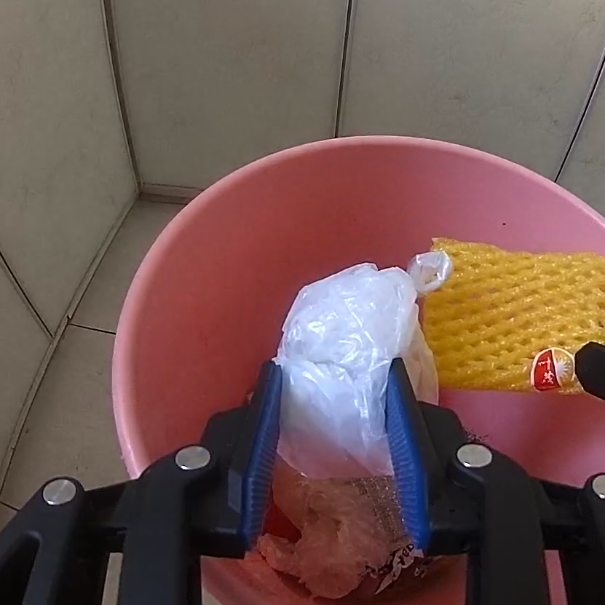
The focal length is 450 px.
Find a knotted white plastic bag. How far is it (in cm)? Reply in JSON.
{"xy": [351, 320], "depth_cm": 11.9}
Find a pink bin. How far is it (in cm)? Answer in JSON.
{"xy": [210, 297], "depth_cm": 18.1}
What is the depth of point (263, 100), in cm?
68.1
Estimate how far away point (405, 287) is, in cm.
12.5
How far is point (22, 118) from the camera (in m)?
0.442
